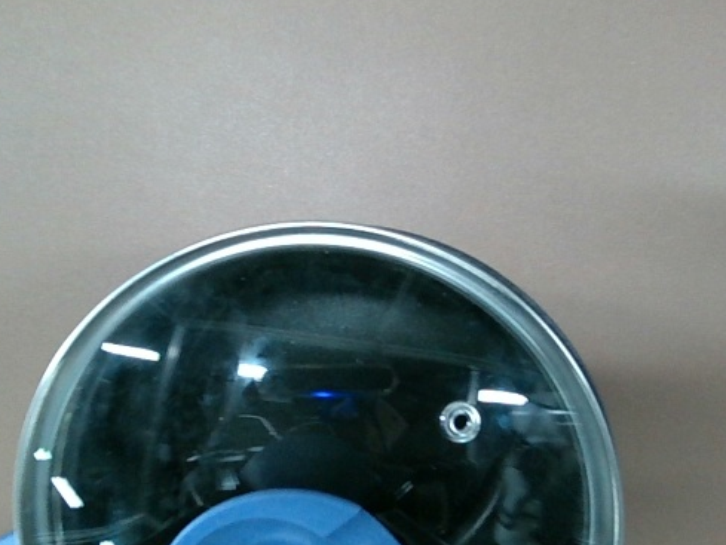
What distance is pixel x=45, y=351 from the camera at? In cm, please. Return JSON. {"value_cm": 25.0}
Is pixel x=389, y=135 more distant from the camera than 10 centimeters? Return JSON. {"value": true}
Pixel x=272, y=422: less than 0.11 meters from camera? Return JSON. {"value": false}
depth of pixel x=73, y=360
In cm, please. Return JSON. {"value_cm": 17.0}
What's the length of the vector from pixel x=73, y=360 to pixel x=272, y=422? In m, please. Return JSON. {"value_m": 0.064}
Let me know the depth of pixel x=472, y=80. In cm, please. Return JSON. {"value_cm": 25.0}
